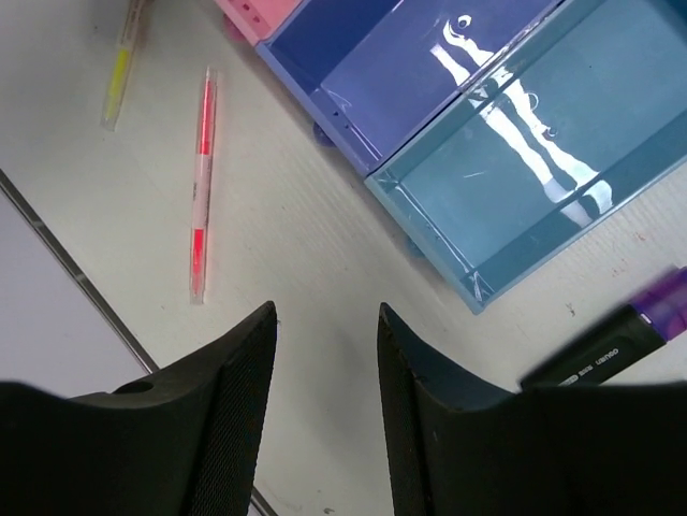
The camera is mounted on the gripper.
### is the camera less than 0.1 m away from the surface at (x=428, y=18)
no

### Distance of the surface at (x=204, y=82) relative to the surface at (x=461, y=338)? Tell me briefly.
About 0.227 m, straight-line.

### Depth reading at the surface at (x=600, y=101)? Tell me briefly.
About 0.213 m.

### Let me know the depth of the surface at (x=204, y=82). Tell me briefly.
I'd say 0.267 m.

